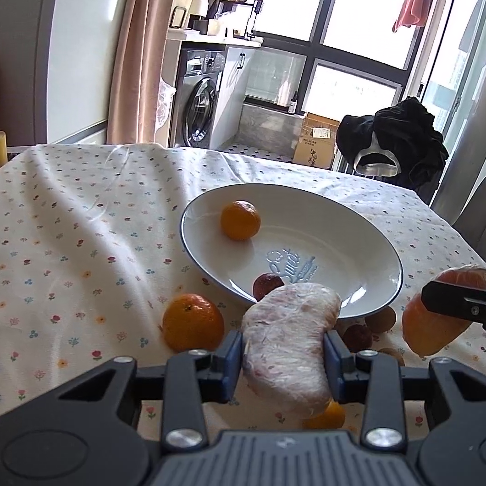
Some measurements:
Not the length, the width: how wide is the mandarin at pixel (241,220)?
~0.040 m.
At what distance from the camera does the pale pink peeled citrus segment at pixel (290,341) appear?
~0.132 m.
Please identify which of the mandarin at pixel (241,220) and the white plate at pixel (334,227) is nearest the camera.
The mandarin.
So how far is the white plate at pixel (334,227) from the pale pink peeled citrus segment at pixel (290,341)?
~0.261 m.
